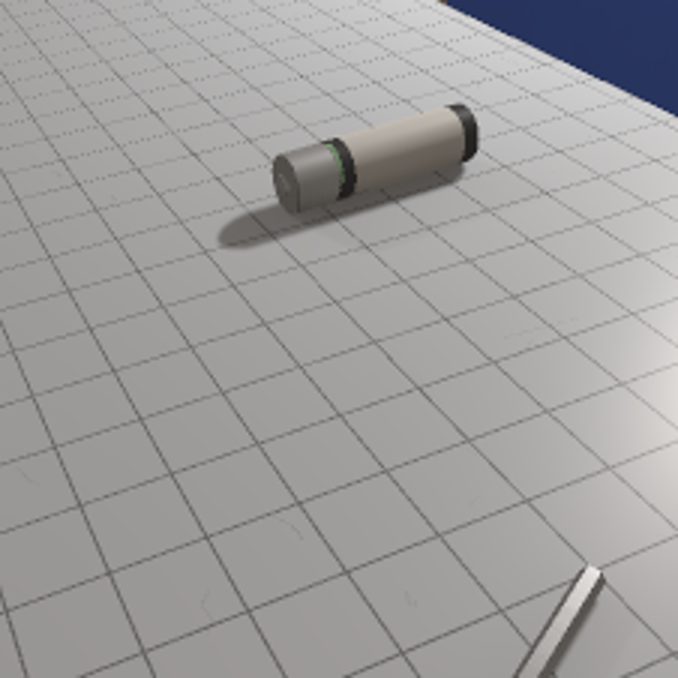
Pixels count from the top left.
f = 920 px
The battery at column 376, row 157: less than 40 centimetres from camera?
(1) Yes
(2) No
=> 1
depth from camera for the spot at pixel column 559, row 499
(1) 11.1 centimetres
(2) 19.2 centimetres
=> 2
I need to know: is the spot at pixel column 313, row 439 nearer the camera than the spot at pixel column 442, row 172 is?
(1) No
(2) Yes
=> 2
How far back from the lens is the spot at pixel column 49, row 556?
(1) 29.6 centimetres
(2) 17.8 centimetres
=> 2
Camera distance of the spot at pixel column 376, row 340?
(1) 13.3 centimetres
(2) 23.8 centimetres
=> 2
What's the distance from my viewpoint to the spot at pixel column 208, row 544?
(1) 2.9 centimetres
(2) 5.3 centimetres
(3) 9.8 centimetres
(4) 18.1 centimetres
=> 4
